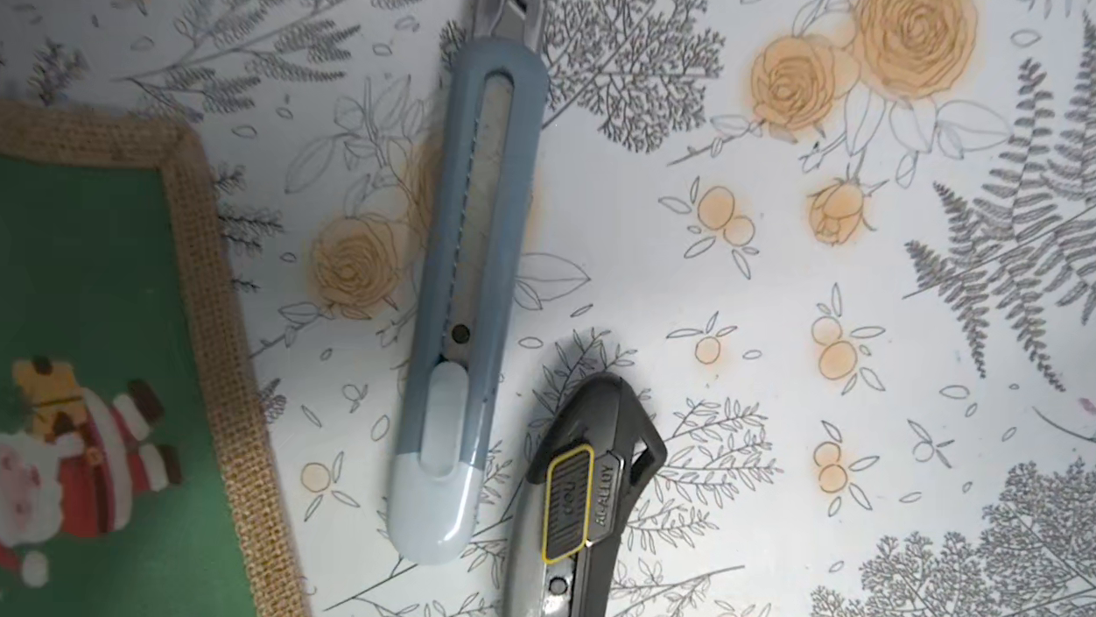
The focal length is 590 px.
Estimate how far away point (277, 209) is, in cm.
18.3
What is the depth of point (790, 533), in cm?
19.9
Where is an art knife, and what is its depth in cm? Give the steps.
Location: (501, 83)
Edge pixels: (425, 263), (514, 278)
Span in pixels = sqrt((514 - 425)^2 + (278 - 263)^2) = 90 px
Physical span ≈ 2.7 cm
Depth = focal length * physical span / span in pixels = 590 * 2.7 / 90 = 17.7 cm
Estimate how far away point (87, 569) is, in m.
0.13
